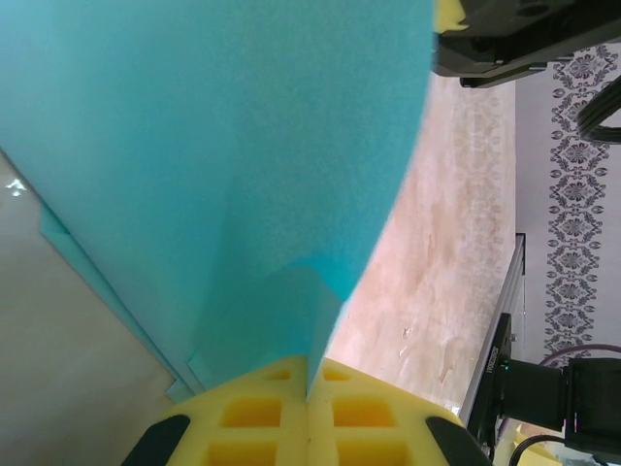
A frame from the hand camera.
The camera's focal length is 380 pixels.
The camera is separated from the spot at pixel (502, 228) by 45 centimeters.
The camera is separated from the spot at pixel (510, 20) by 8 centimeters.
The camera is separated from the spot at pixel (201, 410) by 7 centimeters.
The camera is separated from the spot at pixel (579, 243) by 61 centimeters.
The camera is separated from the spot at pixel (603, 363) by 34 centimeters.
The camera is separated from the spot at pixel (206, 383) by 9 centimeters.
